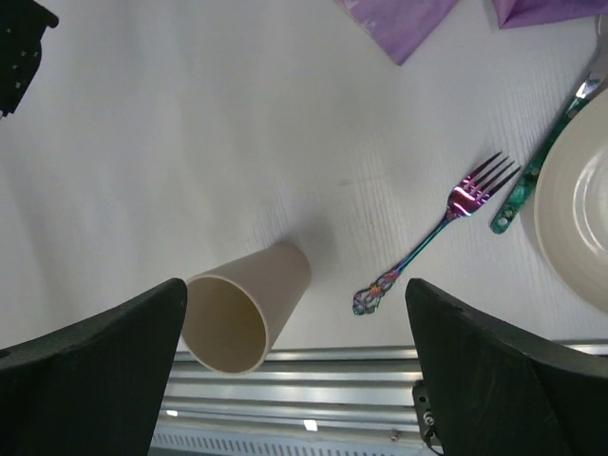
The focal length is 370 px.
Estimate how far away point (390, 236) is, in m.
0.350
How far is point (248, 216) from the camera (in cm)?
39.8
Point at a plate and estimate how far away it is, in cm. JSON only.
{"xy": [571, 203], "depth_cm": 28.9}
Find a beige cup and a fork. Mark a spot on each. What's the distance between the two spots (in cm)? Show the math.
Beige cup: at (260, 292), depth: about 28.3 cm
Fork: at (476, 189), depth: about 31.0 cm
Gap in the image plane: about 19.5 cm
Depth gap = 31.0 - 28.3 = 2.7 cm
Total distance = sqrt(gap in the image plane^2 + depth gap^2) = sqrt(19.5^2 + 2.7^2) = 19.7 cm
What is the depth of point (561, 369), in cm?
6.3
